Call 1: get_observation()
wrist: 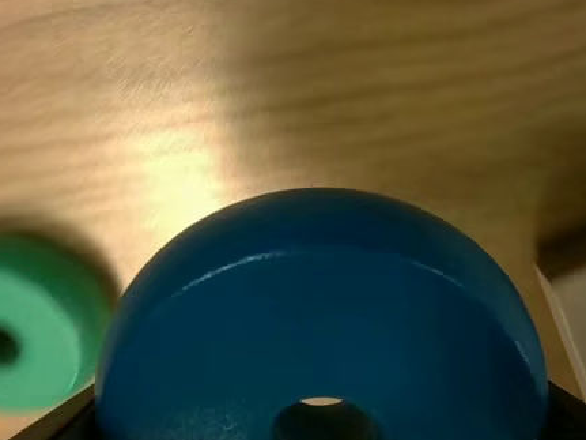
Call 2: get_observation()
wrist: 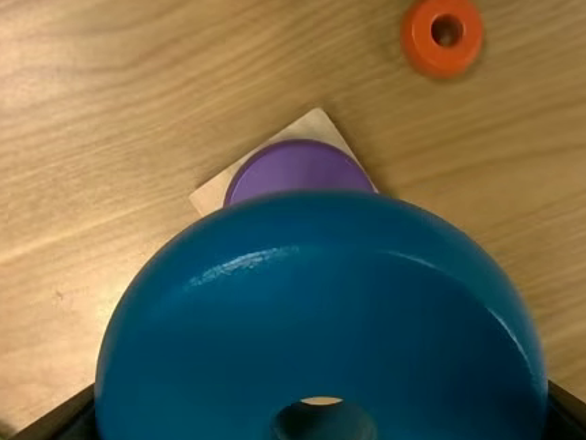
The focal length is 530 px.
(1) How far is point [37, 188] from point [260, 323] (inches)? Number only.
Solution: 10.4
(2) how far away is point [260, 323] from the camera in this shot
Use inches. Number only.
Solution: 2.6
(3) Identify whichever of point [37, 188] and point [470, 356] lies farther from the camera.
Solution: point [37, 188]
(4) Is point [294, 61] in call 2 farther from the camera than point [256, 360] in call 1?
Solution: yes
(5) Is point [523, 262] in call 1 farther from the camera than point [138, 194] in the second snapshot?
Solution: no
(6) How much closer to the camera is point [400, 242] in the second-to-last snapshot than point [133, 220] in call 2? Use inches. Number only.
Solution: 9.1
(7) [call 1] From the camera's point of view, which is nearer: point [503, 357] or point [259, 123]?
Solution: point [503, 357]
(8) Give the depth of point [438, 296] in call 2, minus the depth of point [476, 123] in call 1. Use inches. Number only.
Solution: -3.2
